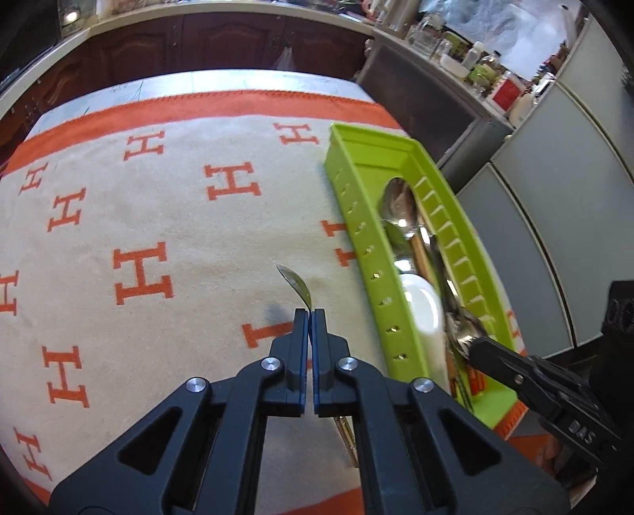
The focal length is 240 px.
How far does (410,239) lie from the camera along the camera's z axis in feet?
0.690

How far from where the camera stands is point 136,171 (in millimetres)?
180

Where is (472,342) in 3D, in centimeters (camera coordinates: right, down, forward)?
(9.7, 5.6, 11.5)

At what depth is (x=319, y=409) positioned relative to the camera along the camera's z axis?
6.6 cm

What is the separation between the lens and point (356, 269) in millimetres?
196

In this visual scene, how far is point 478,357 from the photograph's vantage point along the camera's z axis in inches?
4.28

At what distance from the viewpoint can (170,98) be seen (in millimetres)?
246

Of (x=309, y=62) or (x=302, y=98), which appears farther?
(x=309, y=62)

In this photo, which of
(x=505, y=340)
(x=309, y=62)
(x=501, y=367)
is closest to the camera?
(x=501, y=367)

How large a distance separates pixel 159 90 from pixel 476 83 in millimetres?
909

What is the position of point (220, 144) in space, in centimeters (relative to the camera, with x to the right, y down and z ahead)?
(-9.3, -10.8, 22.4)

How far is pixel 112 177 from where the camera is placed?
0.556 ft

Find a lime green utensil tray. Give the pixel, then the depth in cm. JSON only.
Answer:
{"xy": [357, 238], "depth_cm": 19.5}

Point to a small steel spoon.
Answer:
(296, 286)

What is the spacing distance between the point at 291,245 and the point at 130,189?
155 mm

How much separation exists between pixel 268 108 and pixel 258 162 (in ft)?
0.367

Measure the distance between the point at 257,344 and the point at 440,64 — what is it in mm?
915

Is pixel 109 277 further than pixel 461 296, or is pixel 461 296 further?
pixel 461 296

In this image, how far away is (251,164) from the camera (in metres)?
0.221
